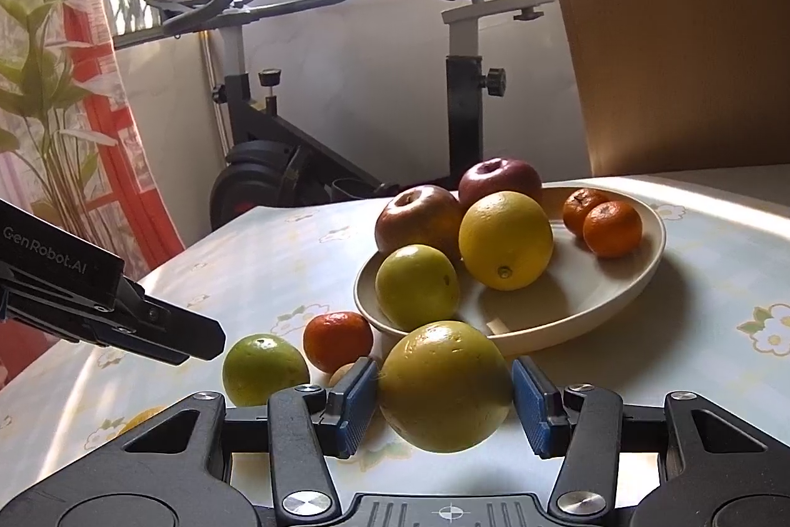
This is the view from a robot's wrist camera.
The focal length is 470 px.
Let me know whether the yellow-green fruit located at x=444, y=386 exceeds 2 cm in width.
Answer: Yes
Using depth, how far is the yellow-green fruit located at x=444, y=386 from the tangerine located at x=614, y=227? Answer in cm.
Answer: Around 18.8 cm
